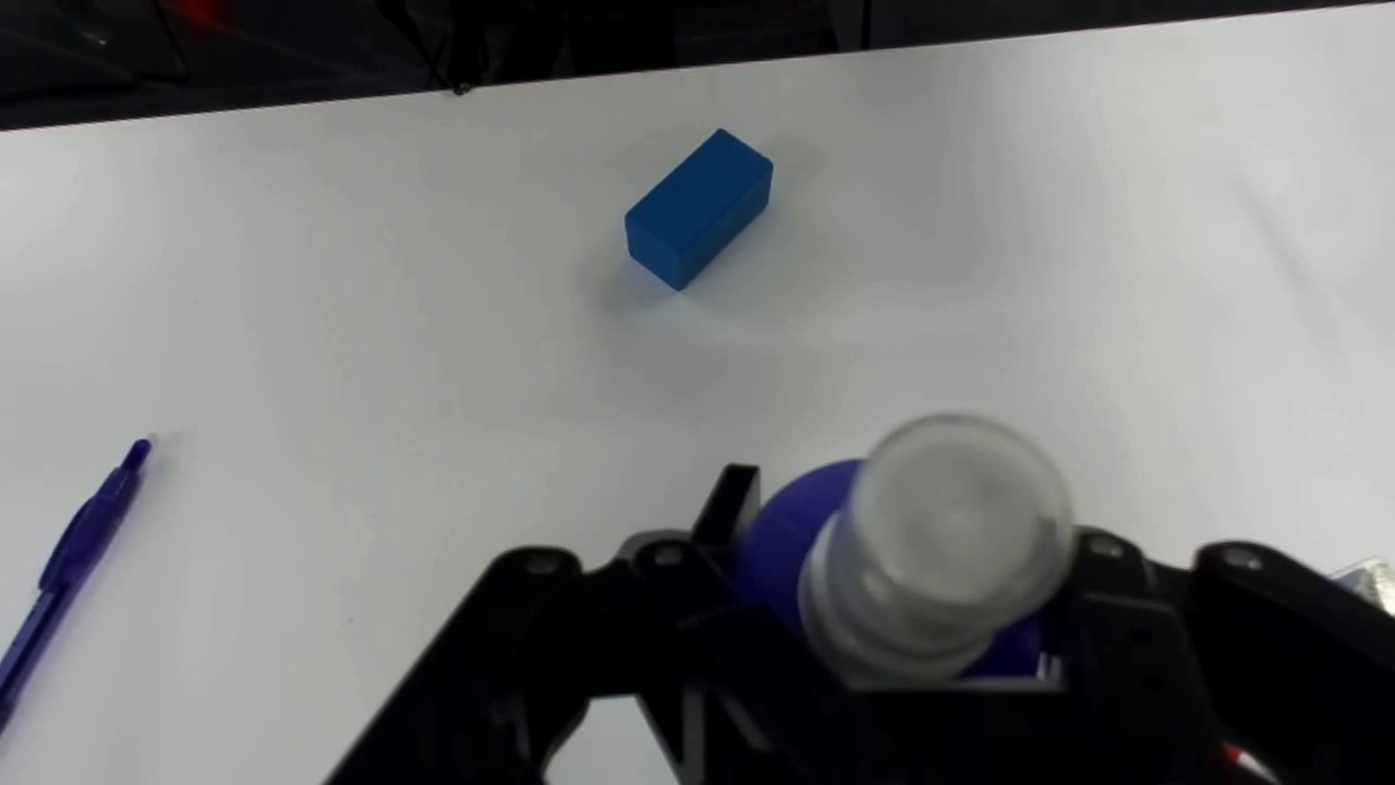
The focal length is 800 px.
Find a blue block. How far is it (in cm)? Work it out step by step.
Location: (710, 197)
Opposite edges: (641, 264), (755, 151)
Size in pixels = sqrt((755 - 641)^2 + (264 - 151)^2) = 161 px
Physical size ≈ 6.7 cm
Distance = focal length * physical size / size in pixels = 800 * 6.7 / 161 = 33.3 cm
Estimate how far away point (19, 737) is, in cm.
27.6
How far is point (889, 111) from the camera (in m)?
0.379
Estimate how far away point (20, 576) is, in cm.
29.8
